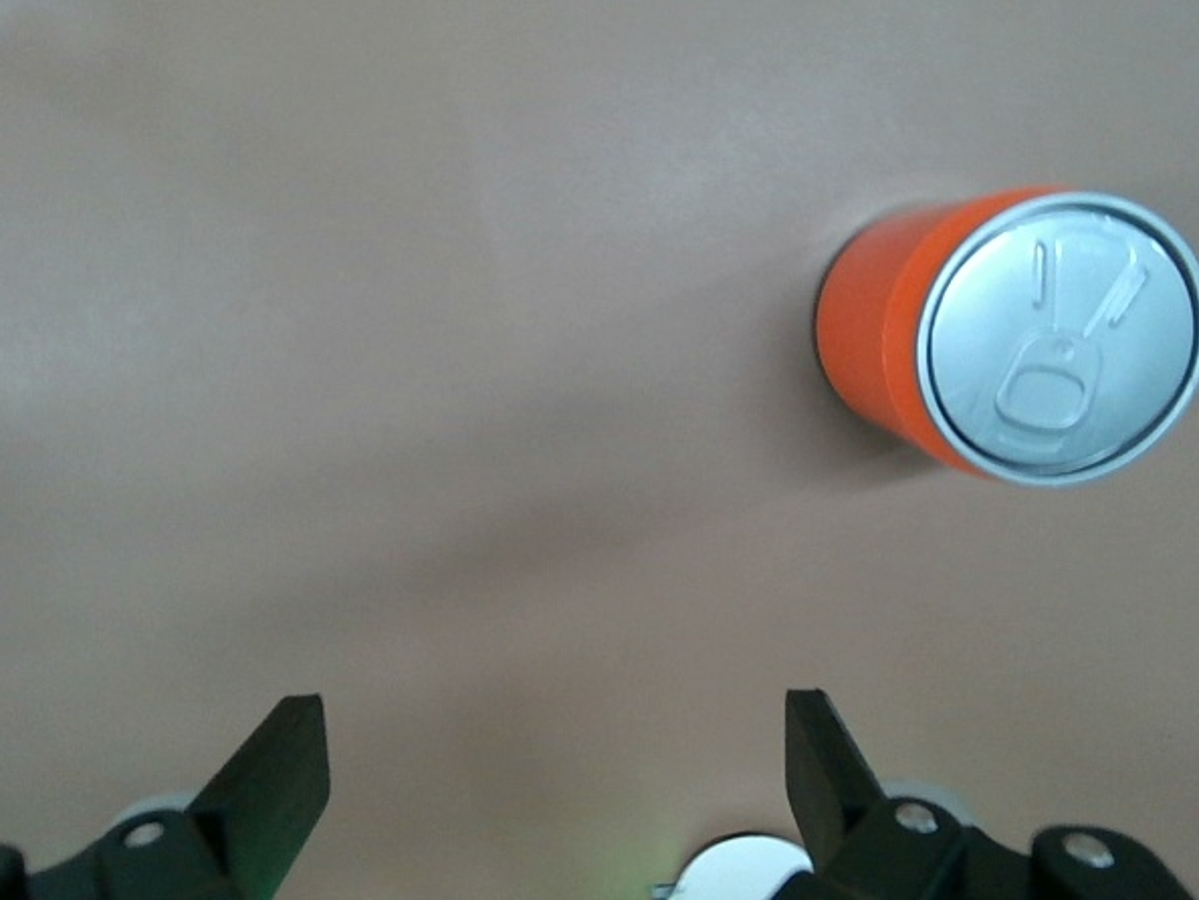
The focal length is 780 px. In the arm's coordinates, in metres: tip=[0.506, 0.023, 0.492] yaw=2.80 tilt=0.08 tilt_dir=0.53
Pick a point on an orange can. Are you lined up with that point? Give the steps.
Orange can: at (1006, 338)
Spot straight below the gripper: (619, 386)
Error right in the image ≈ 0.222 m
Error up in the image ≈ 0.054 m
Image right, in the arm's axes = (cos(yaw), sin(yaw)) = (cos(2.80), sin(2.80)) = (-0.942, 0.335)
Image up, in the arm's axes = (-sin(yaw), cos(yaw)) = (-0.335, -0.942)
Move = error right × image right + error up × image up = 0.222 × (-0.942, 0.335) + 0.054 × (-0.335, -0.942) = (-0.227, 0.024) m
Goal = tip + move = (0.506, 0.023) + (-0.227, 0.024) = (0.279, 0.047) m
Length of the move = √((-0.227)² + 0.024²) = 0.228 m
Lined up (within 0.02 m)? 0.228 ≥ 0.02, so no
